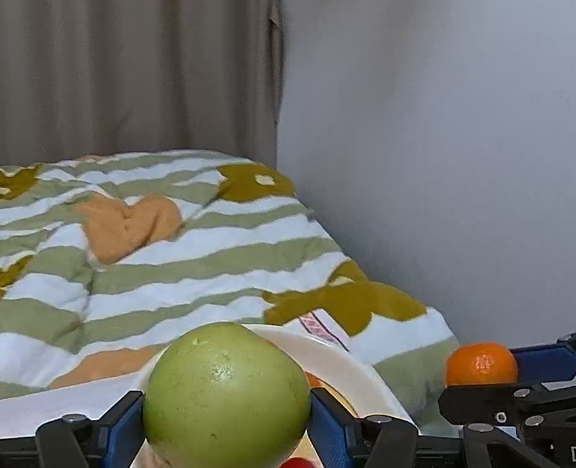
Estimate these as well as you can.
Would you say the spot at (342, 210) or the spot at (3, 204) is farther from the camera?
the spot at (342, 210)

Looking at this photo, what's the depth of the spot at (291, 198)?
1077 mm

Compute the norm of the vector from the spot at (255, 455) to the spot at (342, 210).
1080 mm

